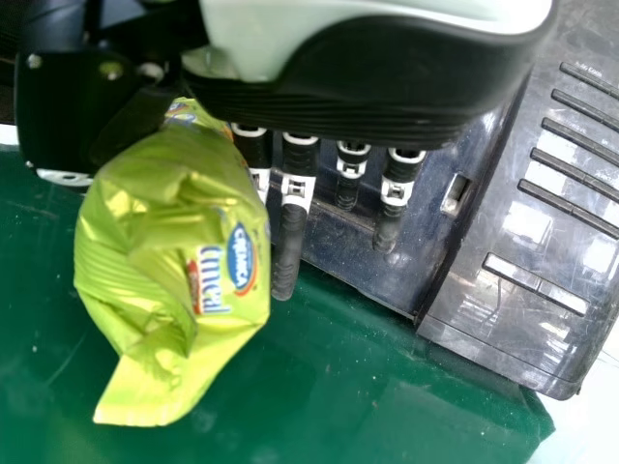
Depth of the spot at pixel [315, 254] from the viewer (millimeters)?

about 239 mm

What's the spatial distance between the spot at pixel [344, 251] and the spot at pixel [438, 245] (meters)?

about 0.061 m

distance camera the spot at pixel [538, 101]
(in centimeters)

about 16.8 cm

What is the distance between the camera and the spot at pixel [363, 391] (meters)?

about 0.129 m

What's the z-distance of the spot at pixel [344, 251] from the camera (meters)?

about 0.233 m

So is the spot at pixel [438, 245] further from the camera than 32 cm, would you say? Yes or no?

no

